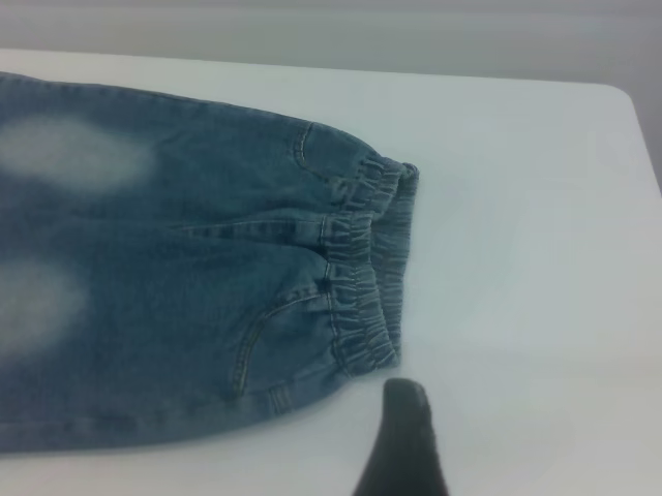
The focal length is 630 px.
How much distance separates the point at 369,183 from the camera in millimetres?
594

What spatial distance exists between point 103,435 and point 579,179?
0.478 meters

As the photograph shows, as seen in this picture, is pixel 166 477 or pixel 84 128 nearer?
pixel 166 477

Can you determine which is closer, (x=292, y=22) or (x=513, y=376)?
(x=513, y=376)

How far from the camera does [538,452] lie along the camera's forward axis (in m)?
0.435

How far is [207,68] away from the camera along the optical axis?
731 mm

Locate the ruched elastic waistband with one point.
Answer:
(364, 270)

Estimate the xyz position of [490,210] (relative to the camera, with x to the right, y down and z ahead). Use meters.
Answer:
(0.153, -0.040, 0.584)

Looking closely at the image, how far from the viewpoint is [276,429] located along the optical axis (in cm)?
43.8

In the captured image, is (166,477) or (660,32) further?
(660,32)

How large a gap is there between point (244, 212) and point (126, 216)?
0.103 meters

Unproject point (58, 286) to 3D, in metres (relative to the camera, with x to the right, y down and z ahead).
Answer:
(-0.213, 0.026, 0.507)

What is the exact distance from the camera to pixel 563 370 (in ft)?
1.569

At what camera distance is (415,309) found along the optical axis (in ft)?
1.659

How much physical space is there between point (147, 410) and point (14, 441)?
90 millimetres

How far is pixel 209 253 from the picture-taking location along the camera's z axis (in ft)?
1.719

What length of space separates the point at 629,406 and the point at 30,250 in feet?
1.596

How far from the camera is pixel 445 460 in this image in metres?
0.432
